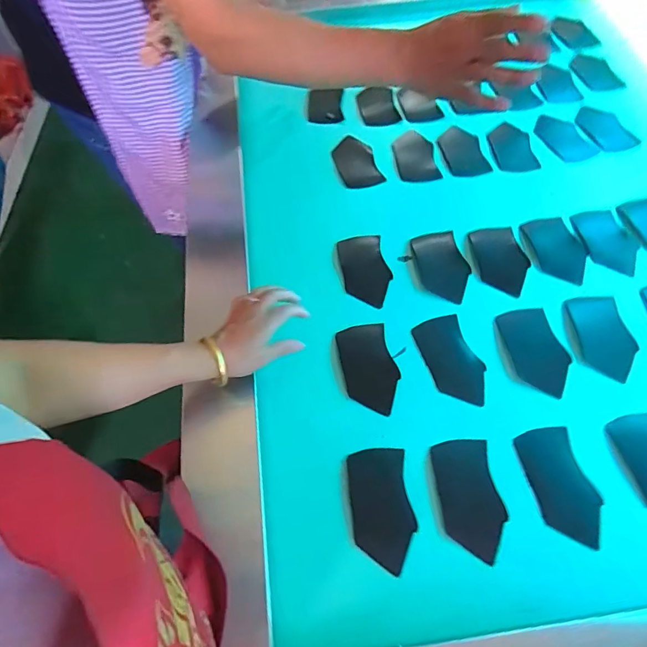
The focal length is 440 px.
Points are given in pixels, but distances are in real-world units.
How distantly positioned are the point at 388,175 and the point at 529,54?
1.053ft

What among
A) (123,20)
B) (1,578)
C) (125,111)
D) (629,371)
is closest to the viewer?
(1,578)

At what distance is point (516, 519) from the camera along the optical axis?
516 mm

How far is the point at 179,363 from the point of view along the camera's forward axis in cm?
49.1

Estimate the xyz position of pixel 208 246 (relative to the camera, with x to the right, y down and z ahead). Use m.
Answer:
(-0.278, -0.186, 1.062)

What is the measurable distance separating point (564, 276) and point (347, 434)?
425 millimetres

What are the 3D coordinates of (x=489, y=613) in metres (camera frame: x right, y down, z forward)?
(0.173, 0.302, 0.459)

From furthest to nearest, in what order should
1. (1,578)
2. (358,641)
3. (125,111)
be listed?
(125,111)
(358,641)
(1,578)

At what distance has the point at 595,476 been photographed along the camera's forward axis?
1.769 ft

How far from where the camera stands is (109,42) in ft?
2.245

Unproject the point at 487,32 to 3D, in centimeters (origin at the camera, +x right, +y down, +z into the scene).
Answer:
(18.2, -32.3, 48.9)

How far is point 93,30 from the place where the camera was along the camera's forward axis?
2.179 ft

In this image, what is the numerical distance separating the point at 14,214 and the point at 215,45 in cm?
165.0

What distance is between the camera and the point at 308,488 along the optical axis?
0.531m

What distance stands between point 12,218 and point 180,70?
1.430 meters

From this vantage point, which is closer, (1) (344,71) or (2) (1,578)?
(2) (1,578)

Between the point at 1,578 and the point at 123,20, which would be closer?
the point at 1,578

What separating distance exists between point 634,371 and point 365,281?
0.392 metres

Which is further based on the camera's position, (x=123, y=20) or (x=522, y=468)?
(x=123, y=20)

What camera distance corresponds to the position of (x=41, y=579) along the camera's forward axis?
18.9 centimetres

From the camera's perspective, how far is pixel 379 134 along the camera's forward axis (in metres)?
0.868

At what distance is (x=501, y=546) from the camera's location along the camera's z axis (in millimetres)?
500

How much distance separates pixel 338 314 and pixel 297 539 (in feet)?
1.008
